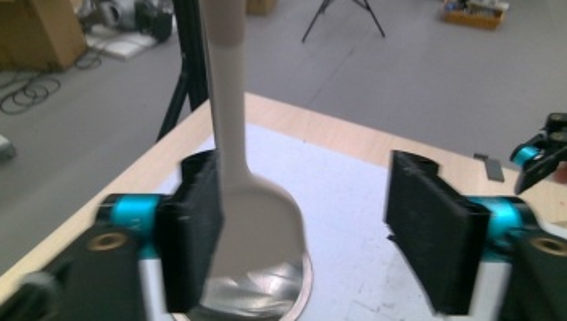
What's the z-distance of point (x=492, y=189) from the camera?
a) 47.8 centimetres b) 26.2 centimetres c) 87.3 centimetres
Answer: a)
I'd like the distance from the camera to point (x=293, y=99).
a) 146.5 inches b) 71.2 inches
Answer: b)
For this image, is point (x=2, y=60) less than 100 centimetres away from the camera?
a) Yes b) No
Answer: b)
